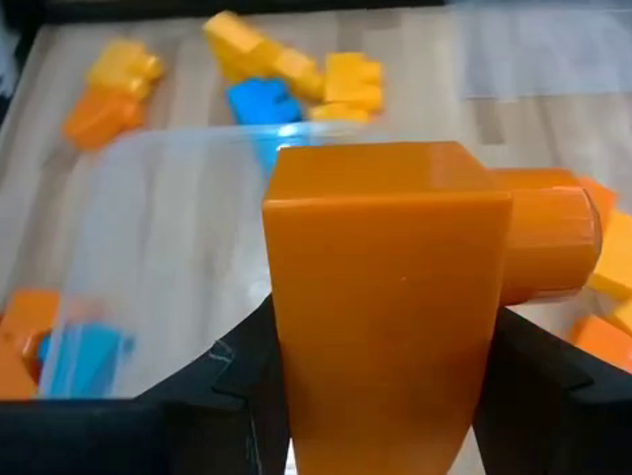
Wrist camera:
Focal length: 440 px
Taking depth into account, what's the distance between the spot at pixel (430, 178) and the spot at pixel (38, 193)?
19.3 in

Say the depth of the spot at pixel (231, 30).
17.4 in

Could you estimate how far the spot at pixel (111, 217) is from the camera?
17.3 in

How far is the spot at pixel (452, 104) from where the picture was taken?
17.9 in

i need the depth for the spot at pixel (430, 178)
2.8 in

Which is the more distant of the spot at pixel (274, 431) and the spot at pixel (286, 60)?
the spot at pixel (286, 60)

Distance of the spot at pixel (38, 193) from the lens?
18.0 in

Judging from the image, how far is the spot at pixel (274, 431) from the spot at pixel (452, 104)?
17.5 in

